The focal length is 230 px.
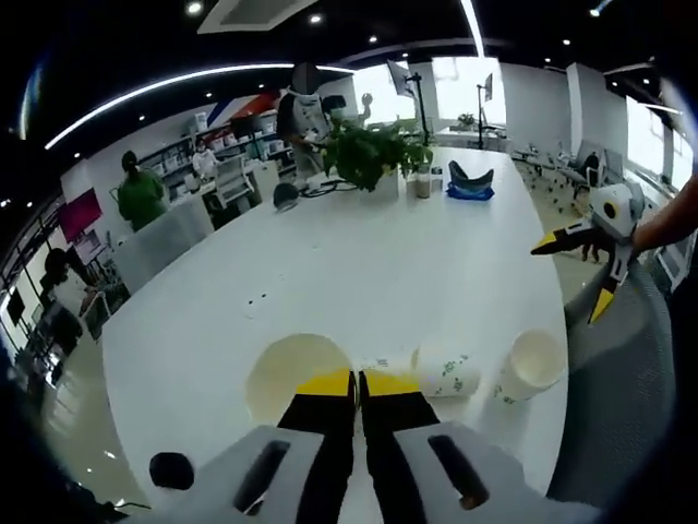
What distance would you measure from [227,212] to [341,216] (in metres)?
2.570

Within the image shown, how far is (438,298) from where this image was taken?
0.390 metres

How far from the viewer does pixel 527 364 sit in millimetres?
178

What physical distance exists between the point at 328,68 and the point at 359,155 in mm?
5531

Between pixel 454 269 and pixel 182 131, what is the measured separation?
546.6 centimetres

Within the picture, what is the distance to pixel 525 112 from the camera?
289.6cm

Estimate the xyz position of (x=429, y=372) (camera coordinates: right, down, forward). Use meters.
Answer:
(0.081, 0.121, 0.221)

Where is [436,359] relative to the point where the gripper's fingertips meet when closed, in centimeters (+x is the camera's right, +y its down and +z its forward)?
(9.4, 5.9, 10.5)

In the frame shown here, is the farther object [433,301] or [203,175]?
[203,175]

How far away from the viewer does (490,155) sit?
1.338 meters

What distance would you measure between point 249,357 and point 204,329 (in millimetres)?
163

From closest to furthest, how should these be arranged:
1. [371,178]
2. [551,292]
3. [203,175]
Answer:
1. [551,292]
2. [371,178]
3. [203,175]

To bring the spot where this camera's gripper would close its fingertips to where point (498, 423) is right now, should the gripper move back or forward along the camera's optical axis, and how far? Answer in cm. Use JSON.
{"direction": "forward", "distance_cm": 6.6}

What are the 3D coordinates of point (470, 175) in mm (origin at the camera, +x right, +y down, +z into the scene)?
(558, -414, 955)

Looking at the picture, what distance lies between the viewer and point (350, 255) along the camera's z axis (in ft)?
1.796

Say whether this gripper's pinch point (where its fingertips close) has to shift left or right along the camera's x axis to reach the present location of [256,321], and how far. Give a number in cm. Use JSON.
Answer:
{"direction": "left", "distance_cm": 18.8}

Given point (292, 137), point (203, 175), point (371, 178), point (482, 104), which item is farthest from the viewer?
point (203, 175)

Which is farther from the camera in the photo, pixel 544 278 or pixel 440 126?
pixel 440 126

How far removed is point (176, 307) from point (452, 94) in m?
5.450

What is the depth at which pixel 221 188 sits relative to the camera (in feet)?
7.886

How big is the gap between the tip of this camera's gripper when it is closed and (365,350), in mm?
222

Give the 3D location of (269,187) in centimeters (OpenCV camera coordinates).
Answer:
(-115.5, -101.8, 290.6)

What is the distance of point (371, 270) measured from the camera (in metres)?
0.491

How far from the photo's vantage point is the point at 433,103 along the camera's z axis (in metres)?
3.930

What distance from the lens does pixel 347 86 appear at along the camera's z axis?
4.640m

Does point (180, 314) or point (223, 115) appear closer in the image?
point (180, 314)

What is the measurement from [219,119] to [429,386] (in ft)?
19.141
